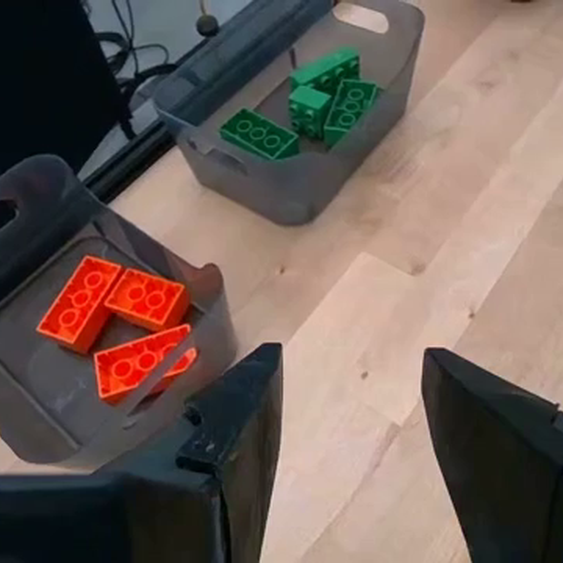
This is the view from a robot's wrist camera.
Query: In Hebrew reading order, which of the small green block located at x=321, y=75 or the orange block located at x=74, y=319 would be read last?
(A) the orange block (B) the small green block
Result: A
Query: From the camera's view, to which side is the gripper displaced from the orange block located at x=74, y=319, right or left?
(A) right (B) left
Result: A
